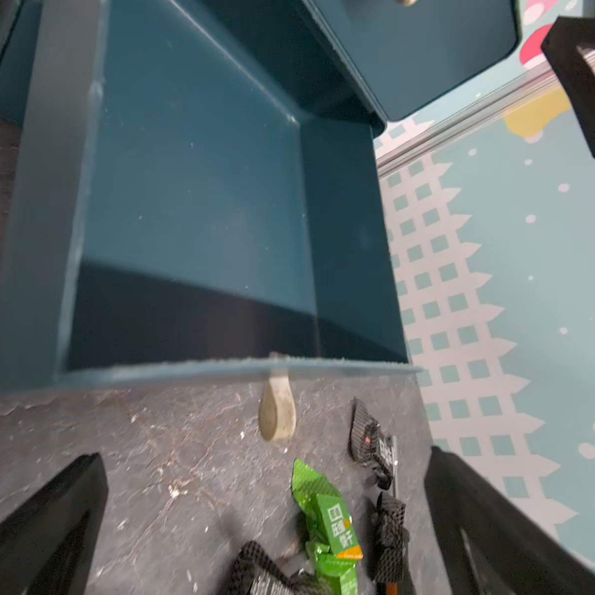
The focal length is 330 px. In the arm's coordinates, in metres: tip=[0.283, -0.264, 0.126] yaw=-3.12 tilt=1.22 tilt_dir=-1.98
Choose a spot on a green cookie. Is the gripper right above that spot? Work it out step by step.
Green cookie: at (328, 521)
Where the gripper would land: (81, 489)
Offset right in the picture ≈ 0.181 m
Offset up in the picture ≈ -0.015 m
Picture right, in the arm's axes = (cos(yaw), sin(yaw)) = (cos(-3.12), sin(-3.12)) = (-1.000, -0.022)
Picture up, in the arm's axes = (-sin(yaw), cos(yaw)) = (0.022, -1.000)
Move = offset right × picture right + offset up × picture up = 0.181 × (-1.000, -0.022) + (-0.015) × (0.022, -1.000) = (-0.181, 0.011) m
Goal = tip + move = (0.283, -0.264) + (-0.181, 0.011) = (0.102, -0.253) m
Distance to move = √((-0.181)² + 0.011²) = 0.181 m
Lined up (within 0.02 m)? 0.181 ≥ 0.02, so no
